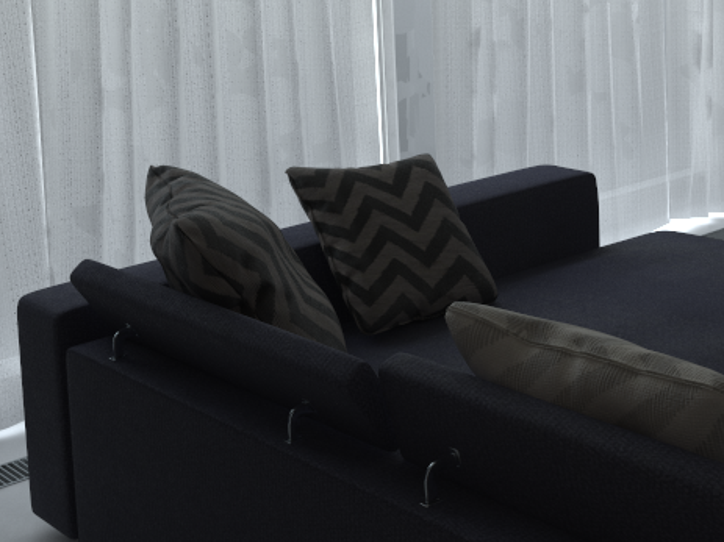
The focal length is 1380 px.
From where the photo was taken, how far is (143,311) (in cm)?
249

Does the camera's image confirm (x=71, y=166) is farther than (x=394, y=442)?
Yes

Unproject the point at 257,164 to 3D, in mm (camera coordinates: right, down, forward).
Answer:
(-284, -285, 3760)

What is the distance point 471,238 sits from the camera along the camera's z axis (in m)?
3.45

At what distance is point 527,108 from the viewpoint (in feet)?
14.3

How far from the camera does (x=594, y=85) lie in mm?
4634

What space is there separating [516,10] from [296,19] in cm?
81

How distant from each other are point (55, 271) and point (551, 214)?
1268mm

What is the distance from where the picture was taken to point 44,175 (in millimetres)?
3349

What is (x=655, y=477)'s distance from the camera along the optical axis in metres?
1.75

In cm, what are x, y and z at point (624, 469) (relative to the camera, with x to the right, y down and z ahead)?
(31, 23, 178)

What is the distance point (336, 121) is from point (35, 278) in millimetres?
995

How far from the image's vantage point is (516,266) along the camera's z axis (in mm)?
3577

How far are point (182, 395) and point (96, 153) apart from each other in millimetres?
1139

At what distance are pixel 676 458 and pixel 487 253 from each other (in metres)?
1.77

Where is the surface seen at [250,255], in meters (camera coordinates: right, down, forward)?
(-0.20, -0.03, 2.45)

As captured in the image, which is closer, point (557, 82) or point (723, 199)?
point (557, 82)

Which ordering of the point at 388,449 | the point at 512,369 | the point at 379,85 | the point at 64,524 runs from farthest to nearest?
1. the point at 379,85
2. the point at 64,524
3. the point at 388,449
4. the point at 512,369

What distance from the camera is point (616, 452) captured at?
1.79m

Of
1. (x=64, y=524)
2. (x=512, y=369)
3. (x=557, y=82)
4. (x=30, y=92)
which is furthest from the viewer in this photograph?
(x=557, y=82)

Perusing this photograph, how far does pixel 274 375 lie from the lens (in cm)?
225

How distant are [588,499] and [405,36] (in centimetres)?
265

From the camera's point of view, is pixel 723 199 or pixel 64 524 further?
pixel 723 199
